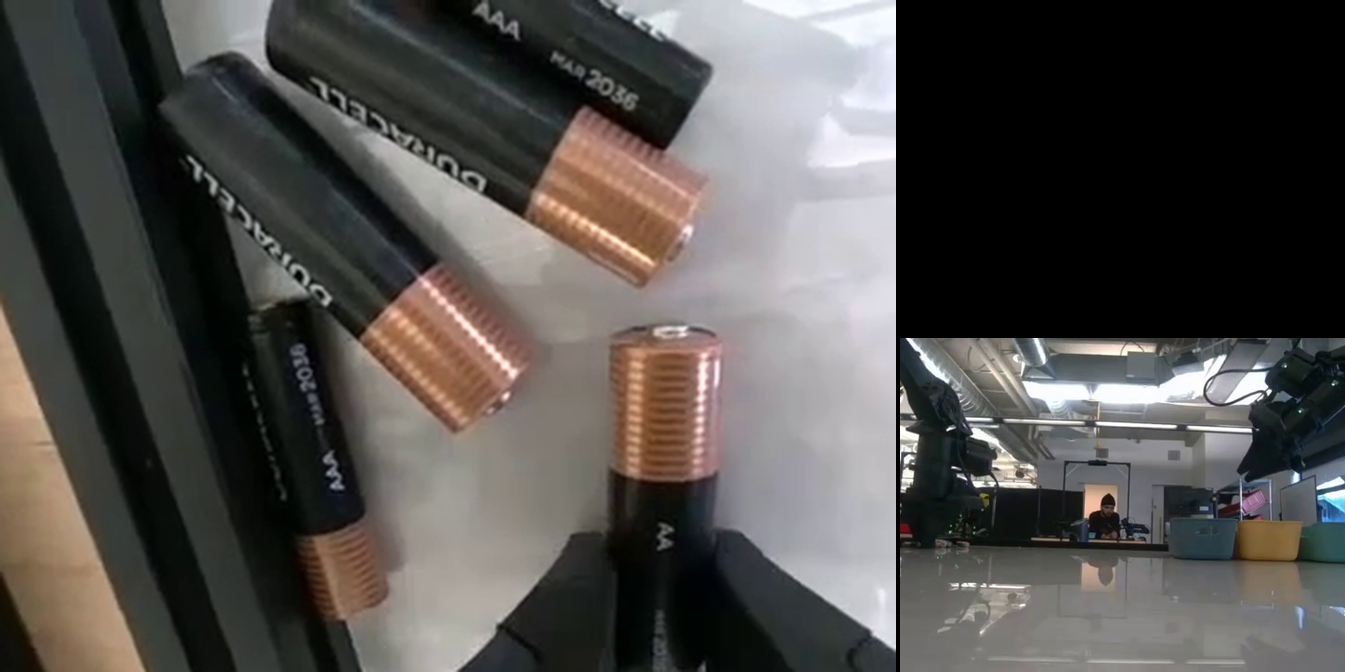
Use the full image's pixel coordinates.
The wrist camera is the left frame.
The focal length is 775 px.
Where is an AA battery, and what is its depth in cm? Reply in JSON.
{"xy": [660, 489], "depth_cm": 9.0}
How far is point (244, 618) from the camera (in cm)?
9.1
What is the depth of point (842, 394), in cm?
9.1
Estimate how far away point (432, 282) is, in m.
0.085
